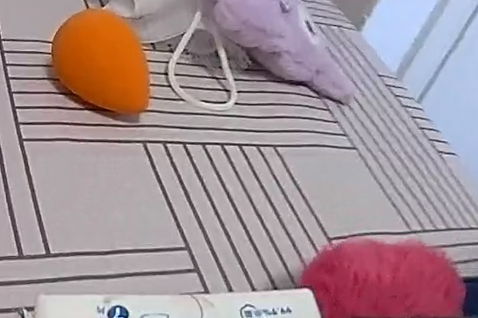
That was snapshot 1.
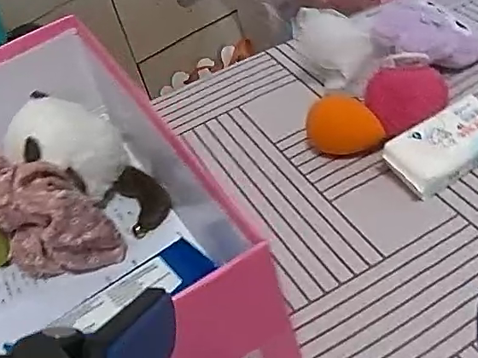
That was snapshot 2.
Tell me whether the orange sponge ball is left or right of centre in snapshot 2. right
